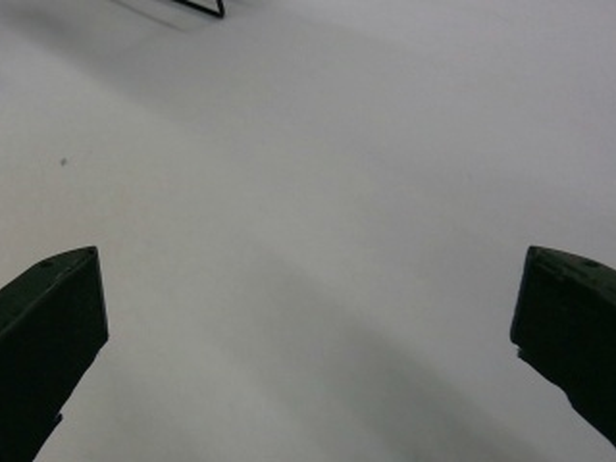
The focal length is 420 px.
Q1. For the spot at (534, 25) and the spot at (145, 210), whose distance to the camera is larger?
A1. the spot at (534, 25)

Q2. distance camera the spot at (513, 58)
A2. 24.1 cm

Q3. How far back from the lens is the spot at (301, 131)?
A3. 22.1 cm

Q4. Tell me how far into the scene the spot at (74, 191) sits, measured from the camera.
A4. 20.9 cm

